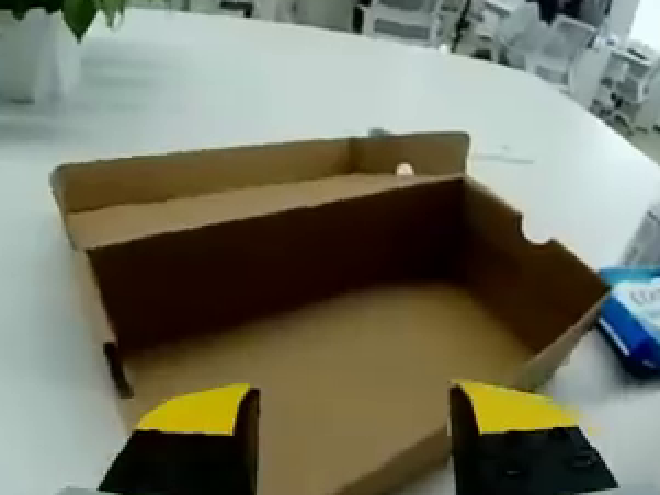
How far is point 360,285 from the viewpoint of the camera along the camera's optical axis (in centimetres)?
36.3

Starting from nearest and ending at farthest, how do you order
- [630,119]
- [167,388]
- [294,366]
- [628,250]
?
[167,388], [294,366], [628,250], [630,119]

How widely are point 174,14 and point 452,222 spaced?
2.912ft

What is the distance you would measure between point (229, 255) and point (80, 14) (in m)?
0.308

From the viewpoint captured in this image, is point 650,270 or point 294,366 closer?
point 294,366

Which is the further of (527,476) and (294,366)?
(294,366)

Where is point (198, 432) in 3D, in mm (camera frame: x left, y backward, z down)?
(28, -92, 40)

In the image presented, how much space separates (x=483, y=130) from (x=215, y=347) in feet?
1.936

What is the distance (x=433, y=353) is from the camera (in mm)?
321

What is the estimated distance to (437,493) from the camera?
23.8 centimetres

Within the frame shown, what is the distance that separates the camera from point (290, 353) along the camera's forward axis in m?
0.299

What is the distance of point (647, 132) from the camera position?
12.935 feet

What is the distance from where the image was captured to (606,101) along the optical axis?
385.3cm

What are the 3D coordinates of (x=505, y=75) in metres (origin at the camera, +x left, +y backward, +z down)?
(-0.459, -1.091, -0.444)

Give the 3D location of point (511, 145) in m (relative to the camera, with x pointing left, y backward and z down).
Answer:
(-0.290, -0.686, -0.158)

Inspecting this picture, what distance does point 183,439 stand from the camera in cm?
8.9

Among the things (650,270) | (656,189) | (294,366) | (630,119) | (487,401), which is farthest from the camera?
(630,119)

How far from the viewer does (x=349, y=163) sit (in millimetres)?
483

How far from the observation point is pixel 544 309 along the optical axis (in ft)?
1.049

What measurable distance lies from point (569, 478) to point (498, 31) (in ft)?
11.234

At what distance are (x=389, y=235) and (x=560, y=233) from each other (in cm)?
27.4

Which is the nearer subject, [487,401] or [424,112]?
[487,401]

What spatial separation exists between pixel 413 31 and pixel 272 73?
233.2 centimetres
